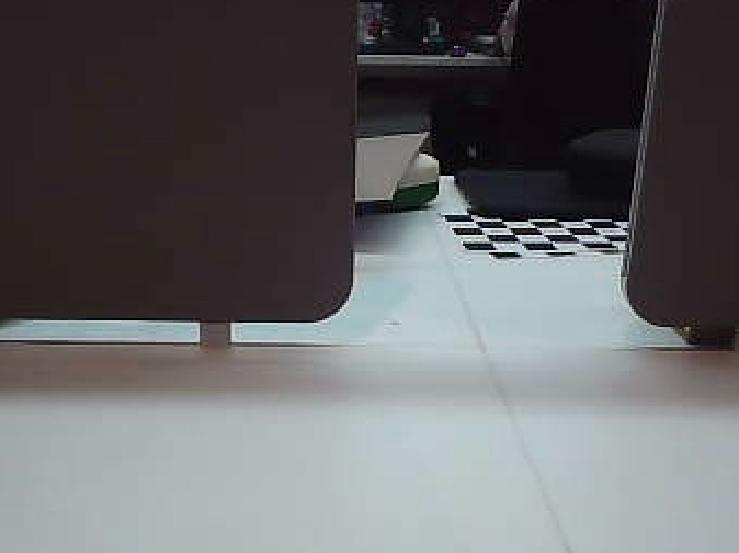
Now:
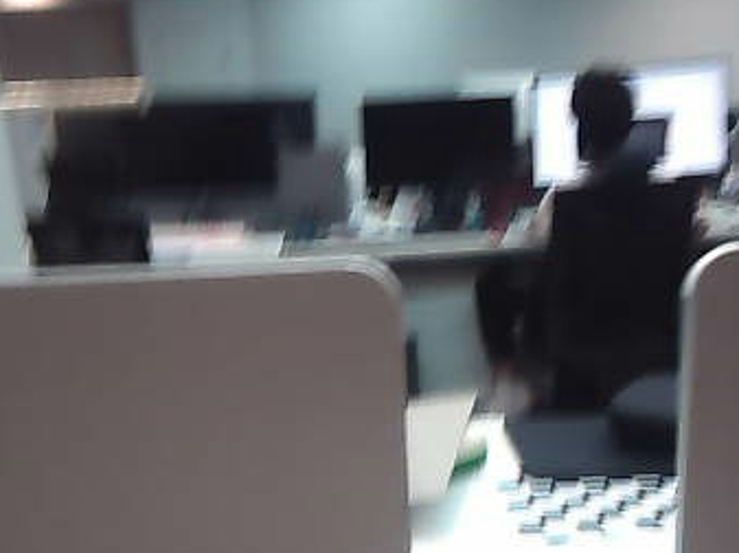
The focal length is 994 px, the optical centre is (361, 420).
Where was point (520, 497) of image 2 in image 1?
[468, 225]
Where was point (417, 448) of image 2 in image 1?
[364, 162]
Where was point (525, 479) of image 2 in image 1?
[473, 217]
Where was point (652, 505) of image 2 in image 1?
[604, 233]
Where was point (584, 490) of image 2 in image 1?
[534, 224]
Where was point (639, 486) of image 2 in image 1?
[592, 222]
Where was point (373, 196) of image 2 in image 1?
hidden
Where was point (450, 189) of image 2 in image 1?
[410, 14]
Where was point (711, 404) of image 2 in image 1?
[687, 25]
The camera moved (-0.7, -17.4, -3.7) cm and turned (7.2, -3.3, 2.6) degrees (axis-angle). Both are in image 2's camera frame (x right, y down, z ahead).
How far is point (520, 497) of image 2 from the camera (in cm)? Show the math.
Same point in image 1: (468, 225)
Lens distortion: small
Corrected for the turn = (468, 225) rotated by (-7.2, 3.3, -2.6) degrees = (518, 345)
Parallax in y = 345 - 497 = -152 px
Pixels from centre = 345 - 420 = -75 px
Depth = (focal length · move down - pixels from centre · move ahead) / parallax = (994 · (-17.4) - (-75) · (-3.7)) / (-152) = (-17295.6 - 277.5) / (-152) = -17573.1 / (-152) = 115.6 cm
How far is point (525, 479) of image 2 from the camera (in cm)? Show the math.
Same point in image 1: (473, 217)
Lens distortion: small
Corrected for the turn = (473, 217) rotated by (-7.2, 3.3, -2.6) degrees = (522, 337)
Parallax in y = 337 - 479 = -142 px
Pixels from centre = 337 - 420 = -83 px
Depth = (focal length · move down - pixels from centre · move ahead) / parallax = (994 · (-17.4) - (-83) · (-3.7)) / (-142) = (-17295.6 - 307.1) / (-142) = -17602.7 / (-142) = 124.0 cm
